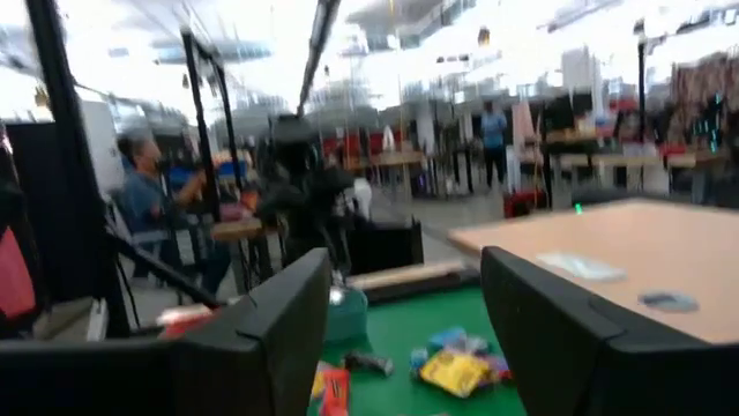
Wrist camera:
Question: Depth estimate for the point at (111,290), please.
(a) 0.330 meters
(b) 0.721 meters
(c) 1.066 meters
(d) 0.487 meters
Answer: (b) 0.721 meters

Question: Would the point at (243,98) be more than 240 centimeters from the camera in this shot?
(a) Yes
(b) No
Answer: (a) Yes

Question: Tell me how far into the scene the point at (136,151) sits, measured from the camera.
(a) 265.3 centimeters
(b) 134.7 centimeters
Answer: (a) 265.3 centimeters

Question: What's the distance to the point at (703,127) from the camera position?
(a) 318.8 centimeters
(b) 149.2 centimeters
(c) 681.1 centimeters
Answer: (a) 318.8 centimeters

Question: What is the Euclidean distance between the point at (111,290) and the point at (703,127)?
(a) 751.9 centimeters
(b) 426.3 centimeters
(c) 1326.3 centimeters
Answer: (b) 426.3 centimeters

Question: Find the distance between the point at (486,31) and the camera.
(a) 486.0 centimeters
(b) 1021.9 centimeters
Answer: (a) 486.0 centimeters

